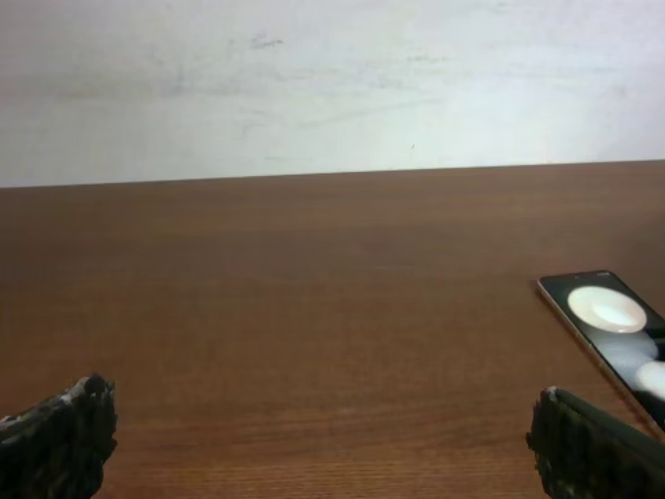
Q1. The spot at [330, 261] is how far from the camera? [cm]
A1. 44.6 centimetres

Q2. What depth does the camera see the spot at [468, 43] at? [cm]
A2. 54.1 centimetres

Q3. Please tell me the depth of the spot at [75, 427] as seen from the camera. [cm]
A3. 8.0 centimetres

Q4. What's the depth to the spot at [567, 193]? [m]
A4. 0.553 metres

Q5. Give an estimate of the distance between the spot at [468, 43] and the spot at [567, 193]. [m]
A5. 0.219 metres

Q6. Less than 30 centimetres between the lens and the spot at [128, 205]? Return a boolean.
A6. False

